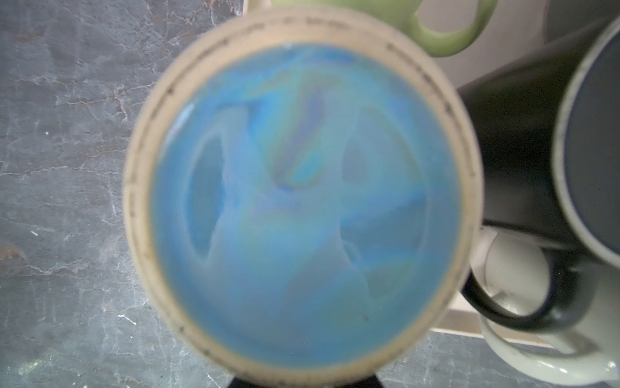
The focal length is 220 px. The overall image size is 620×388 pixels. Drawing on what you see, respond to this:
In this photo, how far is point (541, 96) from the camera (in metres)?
0.068

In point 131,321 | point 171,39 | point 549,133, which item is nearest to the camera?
point 549,133

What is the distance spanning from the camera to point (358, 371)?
0.058 m

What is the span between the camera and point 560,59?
0.219 feet

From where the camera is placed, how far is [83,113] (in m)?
0.156

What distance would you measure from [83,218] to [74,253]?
0.090 ft

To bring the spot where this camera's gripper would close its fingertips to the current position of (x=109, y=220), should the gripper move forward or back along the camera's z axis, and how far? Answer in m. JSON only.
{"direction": "forward", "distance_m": 0.070}

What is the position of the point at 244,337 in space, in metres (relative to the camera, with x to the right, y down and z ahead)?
(-0.015, 0.034, 0.054)

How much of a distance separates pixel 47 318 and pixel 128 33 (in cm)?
21.6

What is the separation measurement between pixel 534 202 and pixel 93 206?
9.97 inches

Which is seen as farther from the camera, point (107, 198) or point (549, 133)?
point (107, 198)

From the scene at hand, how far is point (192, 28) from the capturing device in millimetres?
151

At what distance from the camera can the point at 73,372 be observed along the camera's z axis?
0.179 metres

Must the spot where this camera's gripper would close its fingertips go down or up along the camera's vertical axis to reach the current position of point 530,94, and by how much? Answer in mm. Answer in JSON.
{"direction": "up", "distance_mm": 81}

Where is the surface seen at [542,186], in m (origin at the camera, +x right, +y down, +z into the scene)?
(0.075, -0.002, 0.068)

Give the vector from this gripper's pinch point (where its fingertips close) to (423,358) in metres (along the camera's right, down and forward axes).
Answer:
(0.099, 0.077, 0.084)

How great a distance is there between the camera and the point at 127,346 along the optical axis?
0.578 ft

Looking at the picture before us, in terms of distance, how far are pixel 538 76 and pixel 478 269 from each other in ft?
0.486

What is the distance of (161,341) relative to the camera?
17.6 cm

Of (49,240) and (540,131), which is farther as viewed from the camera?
(49,240)

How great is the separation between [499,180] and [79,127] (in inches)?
9.95

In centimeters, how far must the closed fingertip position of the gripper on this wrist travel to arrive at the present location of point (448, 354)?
16.4

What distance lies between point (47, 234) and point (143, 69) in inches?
5.49

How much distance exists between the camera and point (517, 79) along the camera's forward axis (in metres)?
0.079

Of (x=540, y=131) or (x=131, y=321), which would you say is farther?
(x=131, y=321)

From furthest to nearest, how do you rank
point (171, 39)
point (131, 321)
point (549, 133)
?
point (131, 321) → point (171, 39) → point (549, 133)

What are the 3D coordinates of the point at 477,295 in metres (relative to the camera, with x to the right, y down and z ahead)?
(0.101, 0.055, 0.125)
